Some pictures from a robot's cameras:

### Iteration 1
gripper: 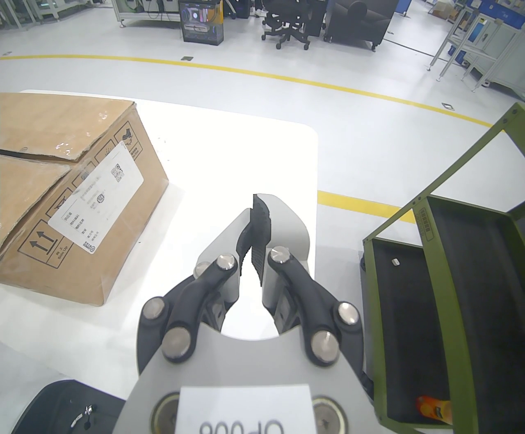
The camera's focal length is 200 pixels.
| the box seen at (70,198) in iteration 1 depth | 0.7 feet |
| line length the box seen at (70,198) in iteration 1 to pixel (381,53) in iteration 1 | 12.7 feet |

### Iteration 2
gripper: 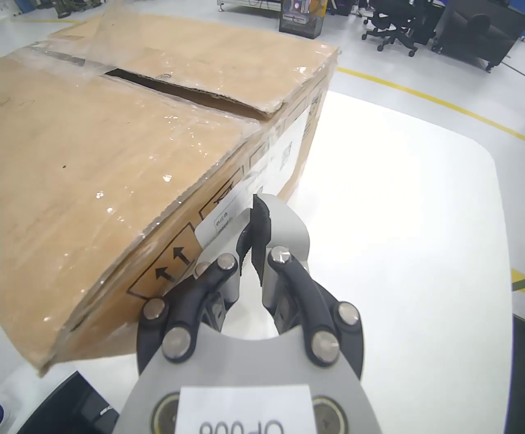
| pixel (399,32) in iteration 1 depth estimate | 10.6 feet |
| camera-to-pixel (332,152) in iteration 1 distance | 4.7 feet |
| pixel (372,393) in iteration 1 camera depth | 2.1 feet |
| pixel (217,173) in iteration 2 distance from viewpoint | 0.3 feet |
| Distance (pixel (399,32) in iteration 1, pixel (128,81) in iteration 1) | 15.3 feet |
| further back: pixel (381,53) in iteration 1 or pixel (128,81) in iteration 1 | pixel (381,53) in iteration 1 |
